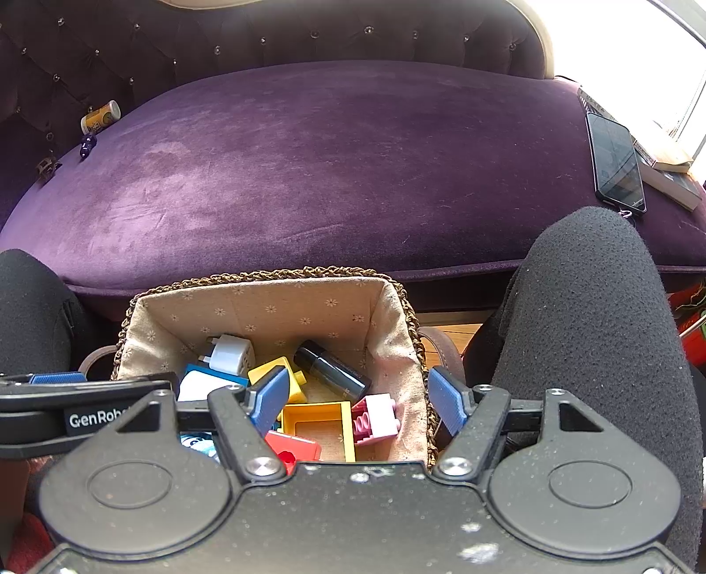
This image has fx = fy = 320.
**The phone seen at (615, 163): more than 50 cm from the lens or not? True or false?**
False

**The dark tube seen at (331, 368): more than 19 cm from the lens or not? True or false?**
True

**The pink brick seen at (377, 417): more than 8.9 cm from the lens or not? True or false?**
True

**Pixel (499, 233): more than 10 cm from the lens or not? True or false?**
True

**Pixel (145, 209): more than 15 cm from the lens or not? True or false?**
True

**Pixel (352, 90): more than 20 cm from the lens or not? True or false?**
True

